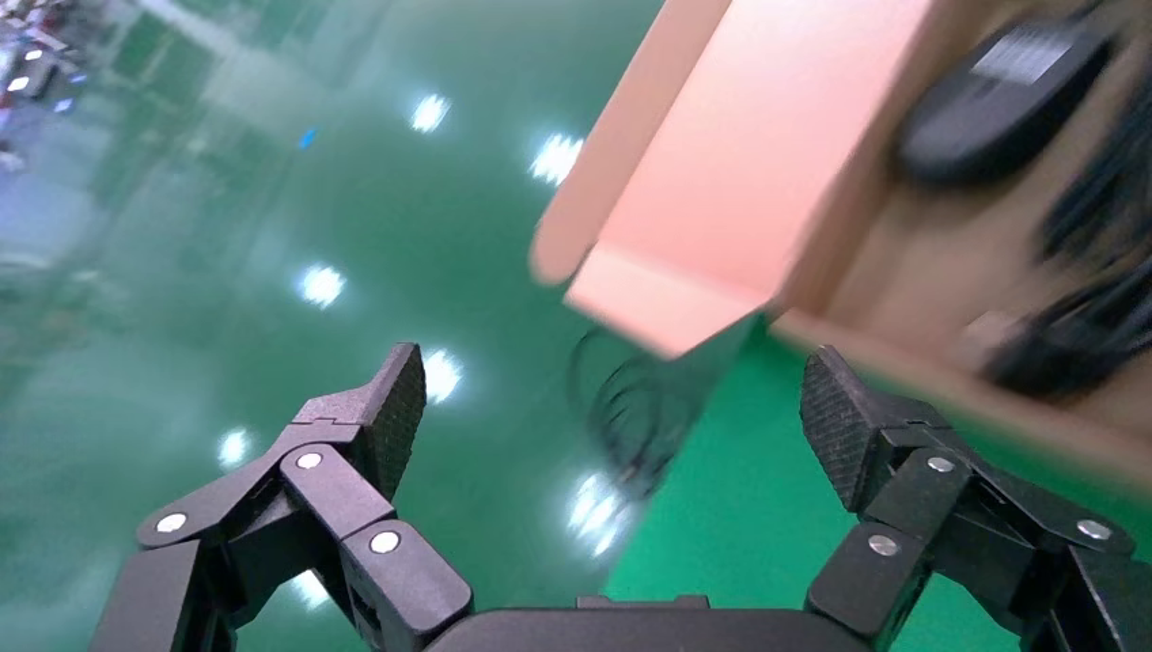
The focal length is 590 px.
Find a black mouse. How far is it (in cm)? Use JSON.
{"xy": [989, 116], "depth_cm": 29.6}
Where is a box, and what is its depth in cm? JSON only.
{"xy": [901, 264], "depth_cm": 32.1}
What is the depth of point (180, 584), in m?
0.079
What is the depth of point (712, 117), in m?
0.402
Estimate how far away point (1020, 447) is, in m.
0.267
